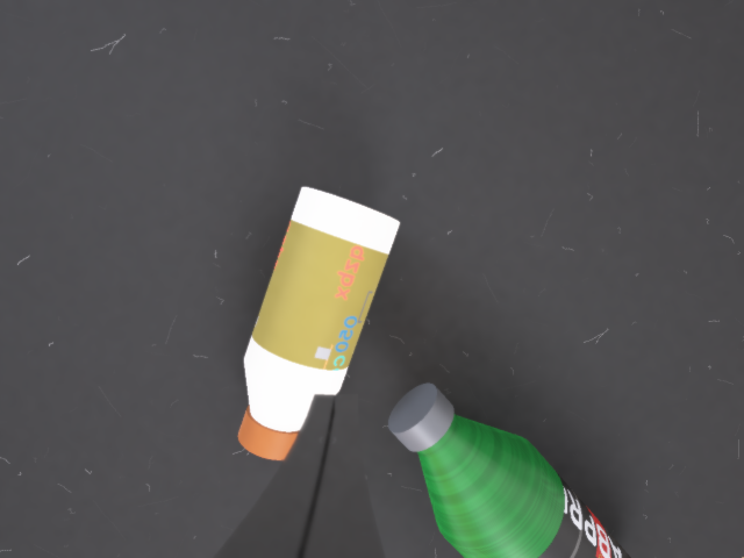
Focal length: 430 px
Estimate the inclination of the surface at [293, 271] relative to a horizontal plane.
about 41 degrees
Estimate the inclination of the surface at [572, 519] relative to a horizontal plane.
about 45 degrees
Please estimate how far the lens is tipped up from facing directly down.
about 11 degrees
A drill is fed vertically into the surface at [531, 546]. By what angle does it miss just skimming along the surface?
about 89 degrees
